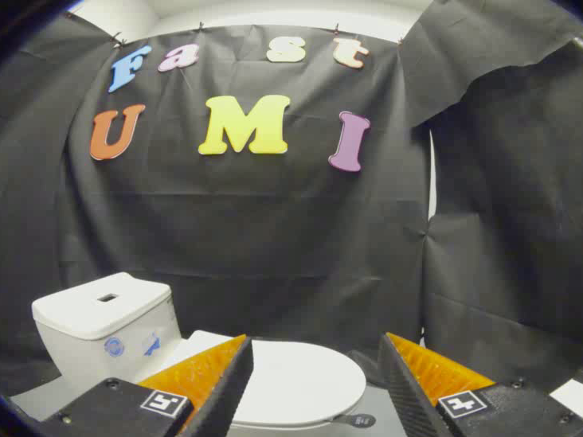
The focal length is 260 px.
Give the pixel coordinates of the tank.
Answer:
(102, 326)

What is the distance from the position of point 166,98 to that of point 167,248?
0.859 metres

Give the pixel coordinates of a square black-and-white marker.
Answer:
(164,403)

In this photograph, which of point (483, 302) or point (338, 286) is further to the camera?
point (338, 286)

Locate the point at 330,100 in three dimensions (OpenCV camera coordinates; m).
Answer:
(0.163, -0.643, 1.083)

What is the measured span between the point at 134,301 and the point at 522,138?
1.061 metres

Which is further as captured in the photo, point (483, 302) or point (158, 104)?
point (158, 104)

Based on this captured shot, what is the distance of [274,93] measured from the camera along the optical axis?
3.534 ft

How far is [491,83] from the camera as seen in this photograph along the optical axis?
468 mm

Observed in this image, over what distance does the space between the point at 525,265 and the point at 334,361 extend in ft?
1.909

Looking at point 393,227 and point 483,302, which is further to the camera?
point 393,227

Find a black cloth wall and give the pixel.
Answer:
(298,251)

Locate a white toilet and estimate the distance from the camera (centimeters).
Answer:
[274,419], 30.8 centimeters

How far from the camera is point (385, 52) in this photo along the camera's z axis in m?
1.032

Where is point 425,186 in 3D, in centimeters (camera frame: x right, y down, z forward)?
(56.4, -16.7, 98.0)

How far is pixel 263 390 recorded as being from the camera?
413 millimetres

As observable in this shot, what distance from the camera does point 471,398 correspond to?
5.2 centimetres

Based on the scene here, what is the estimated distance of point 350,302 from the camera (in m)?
1.131

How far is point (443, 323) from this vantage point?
80.5 cm

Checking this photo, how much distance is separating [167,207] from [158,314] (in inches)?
26.81

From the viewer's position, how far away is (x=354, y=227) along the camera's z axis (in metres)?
1.123

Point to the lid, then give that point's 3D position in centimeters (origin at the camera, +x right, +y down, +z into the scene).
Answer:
[294,383], at (-0.6, 40.2, 44.1)
